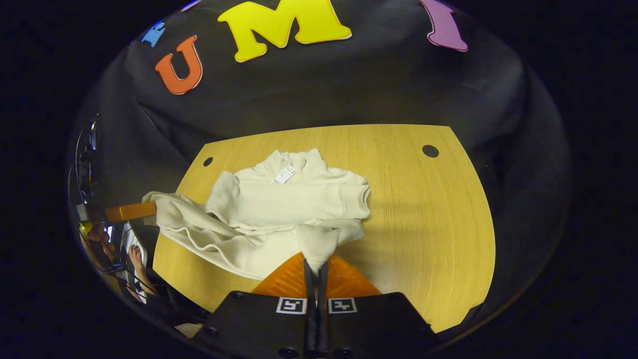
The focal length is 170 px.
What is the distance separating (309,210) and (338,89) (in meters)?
0.419

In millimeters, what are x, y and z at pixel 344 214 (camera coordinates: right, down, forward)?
(55, 86, 362)

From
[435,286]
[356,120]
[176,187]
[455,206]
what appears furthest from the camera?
[176,187]

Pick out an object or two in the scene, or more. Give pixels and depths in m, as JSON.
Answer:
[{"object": "sweater", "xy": [295, 203], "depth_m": 0.410}]

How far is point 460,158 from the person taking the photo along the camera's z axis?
40.8 centimetres

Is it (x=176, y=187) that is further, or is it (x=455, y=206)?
(x=176, y=187)

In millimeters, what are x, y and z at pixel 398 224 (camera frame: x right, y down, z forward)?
(180, 116, 344)

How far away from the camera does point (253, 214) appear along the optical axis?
1.351 ft

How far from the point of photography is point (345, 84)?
1.466ft

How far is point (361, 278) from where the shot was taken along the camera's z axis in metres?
0.095

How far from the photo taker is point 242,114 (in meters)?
0.573

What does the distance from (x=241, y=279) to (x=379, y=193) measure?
16.75 inches

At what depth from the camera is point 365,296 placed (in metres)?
0.068

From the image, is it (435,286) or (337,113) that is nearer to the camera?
(435,286)

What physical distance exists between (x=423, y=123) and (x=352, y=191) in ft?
1.454

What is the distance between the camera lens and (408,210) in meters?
0.359

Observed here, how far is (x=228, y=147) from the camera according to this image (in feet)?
2.213

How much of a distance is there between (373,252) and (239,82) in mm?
683
